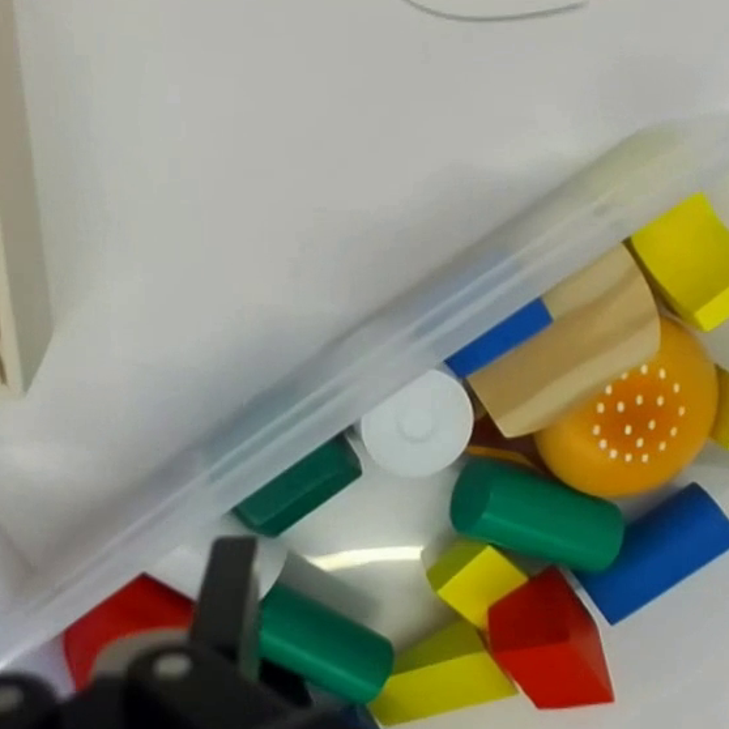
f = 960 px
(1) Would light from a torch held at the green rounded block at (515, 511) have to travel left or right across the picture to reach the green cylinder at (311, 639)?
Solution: Left.
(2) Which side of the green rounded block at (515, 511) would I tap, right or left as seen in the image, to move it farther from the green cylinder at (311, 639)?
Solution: Left.
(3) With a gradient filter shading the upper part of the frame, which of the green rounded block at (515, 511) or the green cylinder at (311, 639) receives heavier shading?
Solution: The green rounded block.
